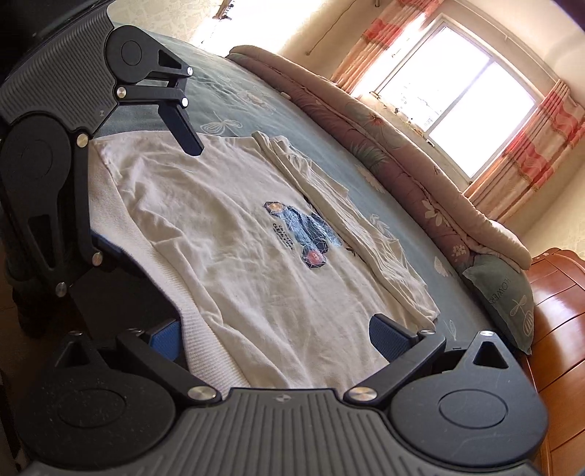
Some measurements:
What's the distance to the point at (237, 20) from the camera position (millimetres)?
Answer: I'd say 1483 millimetres.
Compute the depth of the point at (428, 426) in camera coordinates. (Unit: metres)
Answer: Roughly 0.042 metres.
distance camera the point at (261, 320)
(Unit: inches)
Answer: Estimated at 8.3 inches.
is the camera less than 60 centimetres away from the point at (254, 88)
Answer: No.
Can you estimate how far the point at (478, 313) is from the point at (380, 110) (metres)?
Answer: Approximately 2.334 metres.
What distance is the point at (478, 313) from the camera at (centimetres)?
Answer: It's 70.5 centimetres away.
